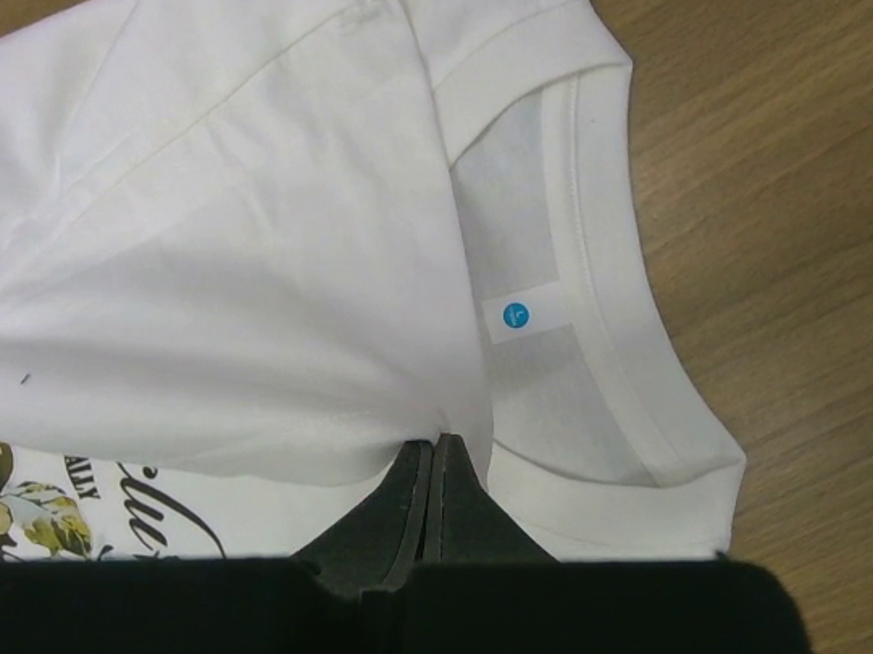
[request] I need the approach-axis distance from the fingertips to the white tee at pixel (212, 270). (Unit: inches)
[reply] 3.6
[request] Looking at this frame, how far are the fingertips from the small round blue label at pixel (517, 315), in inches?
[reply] 3.3
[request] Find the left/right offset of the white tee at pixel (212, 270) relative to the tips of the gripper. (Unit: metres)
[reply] 0.082 to the left
